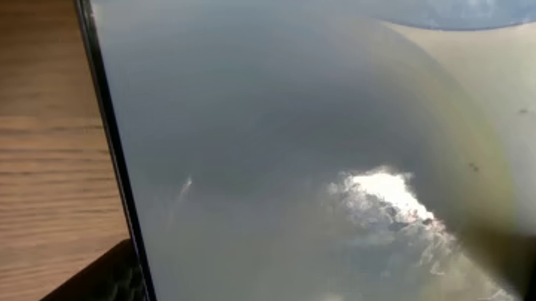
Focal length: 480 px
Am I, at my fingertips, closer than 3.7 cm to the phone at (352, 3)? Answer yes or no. no
